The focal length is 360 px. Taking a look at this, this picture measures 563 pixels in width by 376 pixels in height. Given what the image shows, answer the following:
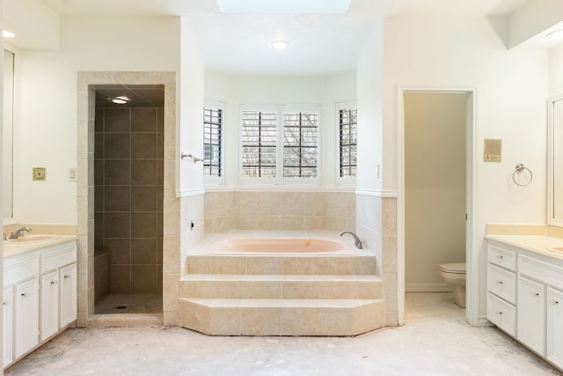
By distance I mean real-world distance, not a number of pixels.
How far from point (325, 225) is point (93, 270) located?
2.75m

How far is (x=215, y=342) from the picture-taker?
8.91ft

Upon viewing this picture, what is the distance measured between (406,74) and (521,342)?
2.25 metres

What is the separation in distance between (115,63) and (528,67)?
3498 millimetres

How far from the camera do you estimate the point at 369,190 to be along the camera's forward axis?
341 centimetres

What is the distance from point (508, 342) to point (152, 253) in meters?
3.48

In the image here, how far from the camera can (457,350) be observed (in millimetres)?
2604

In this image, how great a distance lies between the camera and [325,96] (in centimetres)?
478

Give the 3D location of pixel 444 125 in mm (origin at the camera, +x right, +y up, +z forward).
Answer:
(1836, 703, 4020)

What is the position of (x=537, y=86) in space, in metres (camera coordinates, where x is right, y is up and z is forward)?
(2.18, 0.86, 3.04)

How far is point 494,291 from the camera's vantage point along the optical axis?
292 centimetres

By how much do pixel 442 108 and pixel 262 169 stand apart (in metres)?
2.30

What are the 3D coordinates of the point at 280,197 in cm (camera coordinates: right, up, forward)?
(-2, -13, 471)

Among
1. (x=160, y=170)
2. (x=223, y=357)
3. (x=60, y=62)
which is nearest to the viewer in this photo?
(x=223, y=357)

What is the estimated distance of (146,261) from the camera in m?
4.01

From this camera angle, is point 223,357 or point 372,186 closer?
point 223,357

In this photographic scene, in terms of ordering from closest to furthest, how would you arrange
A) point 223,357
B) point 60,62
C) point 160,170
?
1. point 223,357
2. point 60,62
3. point 160,170

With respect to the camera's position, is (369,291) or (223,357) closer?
(223,357)

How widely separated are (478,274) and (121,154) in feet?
12.4

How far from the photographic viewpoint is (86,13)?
2951mm

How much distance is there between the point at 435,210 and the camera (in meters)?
4.05

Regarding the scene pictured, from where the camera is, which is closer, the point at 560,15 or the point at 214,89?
the point at 560,15

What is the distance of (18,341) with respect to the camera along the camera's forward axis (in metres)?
2.29
